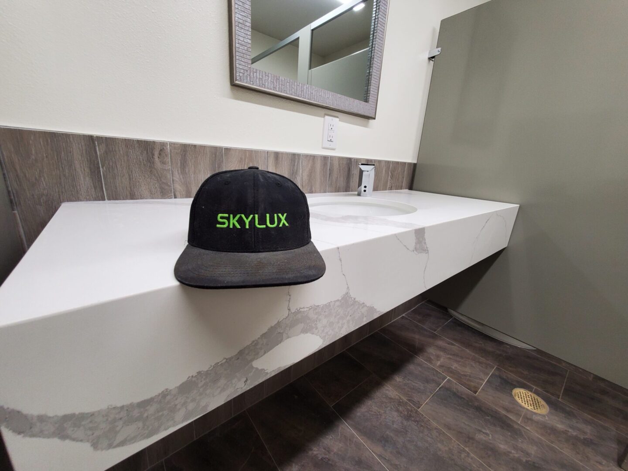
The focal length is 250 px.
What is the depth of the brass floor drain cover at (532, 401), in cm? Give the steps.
Edges: (511, 391), (548, 410)
Physical size ≈ 16.7 cm
Apparent size = √((548 − 511)² + (410 − 391)²) = 42 px
Distance = focal length × physical size ÷ apparent size = 250 × 16.7 ÷ 42 = 99.4 cm
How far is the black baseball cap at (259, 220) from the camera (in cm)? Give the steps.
Edges: (174, 266), (326, 267)
Physical size ≈ 22.1 cm
Apparent size = √((326 − 174)² + (267 − 266)²) = 152 px
Distance = focal length × physical size ÷ apparent size = 250 × 22.1 ÷ 152 = 36.3 cm
